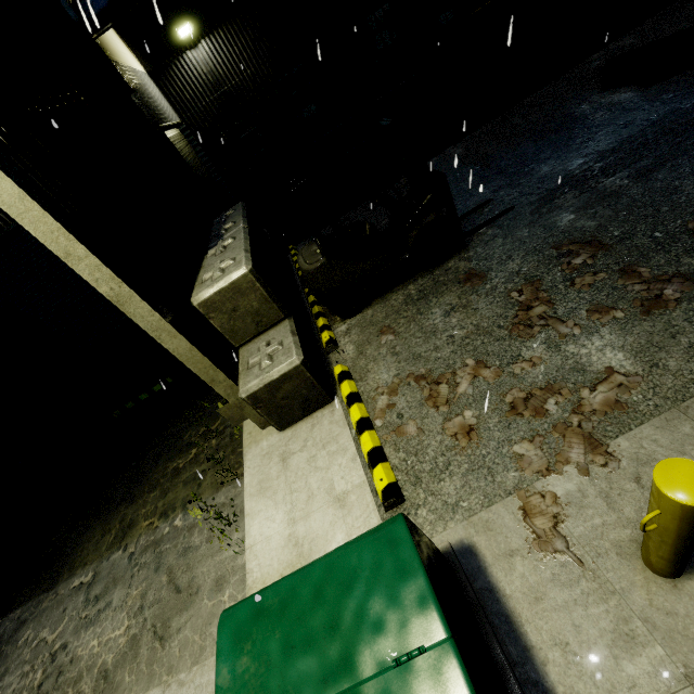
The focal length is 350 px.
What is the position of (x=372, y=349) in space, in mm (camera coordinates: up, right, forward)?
(-40, 380, 5168)

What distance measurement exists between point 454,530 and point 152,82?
15072 millimetres

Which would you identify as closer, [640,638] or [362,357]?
[640,638]

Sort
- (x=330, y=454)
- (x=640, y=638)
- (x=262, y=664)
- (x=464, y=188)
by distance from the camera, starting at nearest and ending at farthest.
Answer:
(x=262, y=664), (x=640, y=638), (x=330, y=454), (x=464, y=188)

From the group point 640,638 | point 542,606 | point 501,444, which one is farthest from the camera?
point 501,444

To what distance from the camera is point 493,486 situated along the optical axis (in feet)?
10.2

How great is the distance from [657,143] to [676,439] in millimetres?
5167

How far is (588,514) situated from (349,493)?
2210 millimetres

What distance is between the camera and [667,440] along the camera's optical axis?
2631 millimetres

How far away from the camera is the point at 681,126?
5.30m

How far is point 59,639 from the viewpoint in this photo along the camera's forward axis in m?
4.85

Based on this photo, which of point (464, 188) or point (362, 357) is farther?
point (464, 188)

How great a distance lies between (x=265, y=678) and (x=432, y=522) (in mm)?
1799

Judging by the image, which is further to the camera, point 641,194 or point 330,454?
point 641,194

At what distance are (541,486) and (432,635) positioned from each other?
168 cm

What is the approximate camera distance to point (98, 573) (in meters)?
5.43

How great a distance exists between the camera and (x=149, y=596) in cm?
461

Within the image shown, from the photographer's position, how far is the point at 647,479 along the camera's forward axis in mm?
2529

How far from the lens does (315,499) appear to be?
4.01m

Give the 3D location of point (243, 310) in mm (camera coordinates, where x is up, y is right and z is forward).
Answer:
(510, -1455, 4875)

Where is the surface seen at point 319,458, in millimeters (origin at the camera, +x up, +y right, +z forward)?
(-1405, -350, 4387)

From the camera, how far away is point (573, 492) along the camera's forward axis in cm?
269

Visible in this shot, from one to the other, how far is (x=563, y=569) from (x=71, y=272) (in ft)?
37.4
